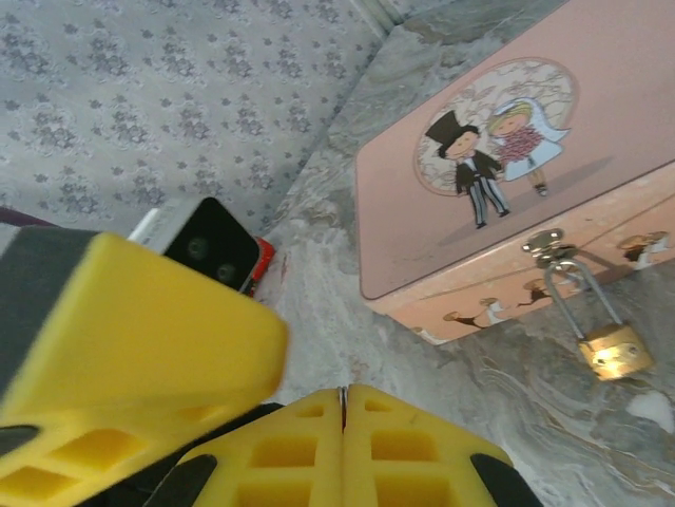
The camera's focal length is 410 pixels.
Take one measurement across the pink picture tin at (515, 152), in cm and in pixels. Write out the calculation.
Actual size ≈ 20.8 cm
Edge pixels: (515, 39), (515, 317)
Size in pixels = 317 − 39 = 278 px
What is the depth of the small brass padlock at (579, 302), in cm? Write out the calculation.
Actual size ≈ 9.3 cm
Edge pixels: (532, 236), (630, 373)
Size in pixels = √((630 − 532)² + (373 − 236)²) = 168 px
Distance = focal length × actual size / size in pixels = 410 × 9.3 / 168 = 22.7 cm
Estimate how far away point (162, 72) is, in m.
0.562
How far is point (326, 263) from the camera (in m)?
0.486
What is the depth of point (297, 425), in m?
0.073
